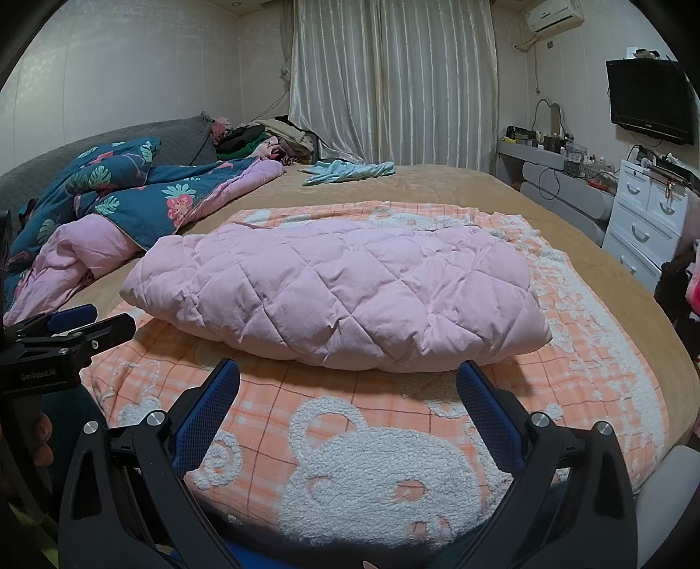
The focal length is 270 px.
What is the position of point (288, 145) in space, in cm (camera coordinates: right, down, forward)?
(-54.4, -130.1, 218.2)

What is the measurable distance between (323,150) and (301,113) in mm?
492

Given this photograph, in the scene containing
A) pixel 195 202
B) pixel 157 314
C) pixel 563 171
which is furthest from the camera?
pixel 563 171

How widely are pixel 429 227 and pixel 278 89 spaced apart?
287.8 cm

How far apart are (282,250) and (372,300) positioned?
0.459ft

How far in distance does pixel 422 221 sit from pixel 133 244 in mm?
899

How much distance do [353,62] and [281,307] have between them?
296.0cm

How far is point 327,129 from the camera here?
253.1cm

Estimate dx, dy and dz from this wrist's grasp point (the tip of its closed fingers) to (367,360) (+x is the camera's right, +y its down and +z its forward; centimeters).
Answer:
(1.8, 3.6, 13.0)

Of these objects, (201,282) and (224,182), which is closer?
(201,282)

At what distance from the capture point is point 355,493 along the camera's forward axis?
0.612ft

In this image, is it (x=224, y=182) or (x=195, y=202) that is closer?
(x=195, y=202)

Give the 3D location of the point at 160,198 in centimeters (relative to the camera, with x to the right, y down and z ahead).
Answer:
(-64.7, -30.7, 72.7)

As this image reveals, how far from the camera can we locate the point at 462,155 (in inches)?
97.78

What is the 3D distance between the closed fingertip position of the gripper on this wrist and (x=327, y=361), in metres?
0.147

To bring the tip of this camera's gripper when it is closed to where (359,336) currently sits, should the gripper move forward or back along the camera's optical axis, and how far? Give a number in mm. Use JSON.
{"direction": "forward", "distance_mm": 125}

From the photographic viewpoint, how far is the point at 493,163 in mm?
2457

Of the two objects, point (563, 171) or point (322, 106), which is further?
point (322, 106)

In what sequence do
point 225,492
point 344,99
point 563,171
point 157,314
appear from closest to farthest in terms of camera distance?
point 225,492 < point 157,314 < point 563,171 < point 344,99

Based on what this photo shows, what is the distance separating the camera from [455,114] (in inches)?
88.13

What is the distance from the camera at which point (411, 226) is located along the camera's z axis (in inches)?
26.70

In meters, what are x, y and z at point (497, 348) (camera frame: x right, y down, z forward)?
(0.144, 0.059, 0.226)

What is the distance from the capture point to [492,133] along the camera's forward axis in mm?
2264

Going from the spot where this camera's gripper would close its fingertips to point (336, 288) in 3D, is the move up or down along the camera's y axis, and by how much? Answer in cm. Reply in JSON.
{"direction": "up", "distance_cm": 3.5}

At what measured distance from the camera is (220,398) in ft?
0.301

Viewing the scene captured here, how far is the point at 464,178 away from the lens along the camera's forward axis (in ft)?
4.216

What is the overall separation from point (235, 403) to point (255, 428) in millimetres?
41
